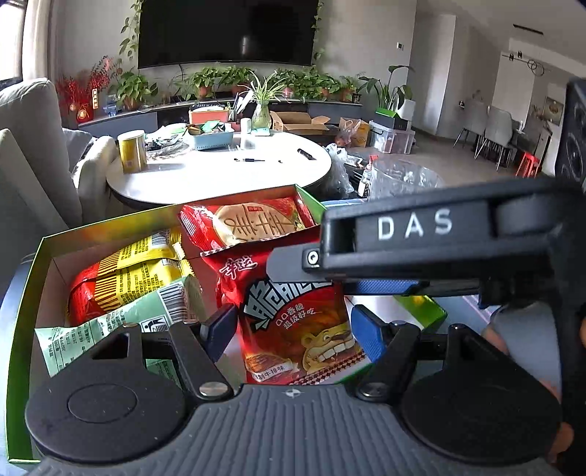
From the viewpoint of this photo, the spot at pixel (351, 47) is 2.24 metres away.
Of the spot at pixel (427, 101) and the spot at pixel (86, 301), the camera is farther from the spot at pixel (427, 101).
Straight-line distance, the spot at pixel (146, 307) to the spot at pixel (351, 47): 3.02 metres.
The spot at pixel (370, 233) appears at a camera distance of 0.07 metres.
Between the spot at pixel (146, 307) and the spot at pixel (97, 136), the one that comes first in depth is the spot at pixel (146, 307).
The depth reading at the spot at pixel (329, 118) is 2.37 metres.
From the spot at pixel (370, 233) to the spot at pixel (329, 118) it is 2.61 metres.
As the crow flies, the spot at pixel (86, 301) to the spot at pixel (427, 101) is 4.37 metres.
